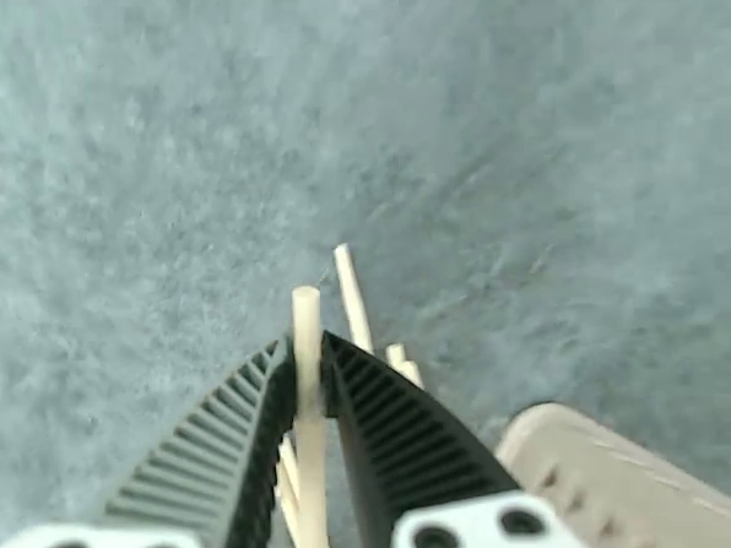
**Depth-wise, how much farther is the spot at column 16, row 34 than the spot at column 453, row 493? In cm, please.**
9.6 centimetres

**Let me know the depth of the spot at column 552, row 490. In cm, please.**
20.5 centimetres

**depth of the spot at column 218, row 107
In cm, please.**
19.5 centimetres

**Check: the spot at column 174, row 363 nearer than 10 centimetres to camera? Write 1 for yes and 0 for no.**
0

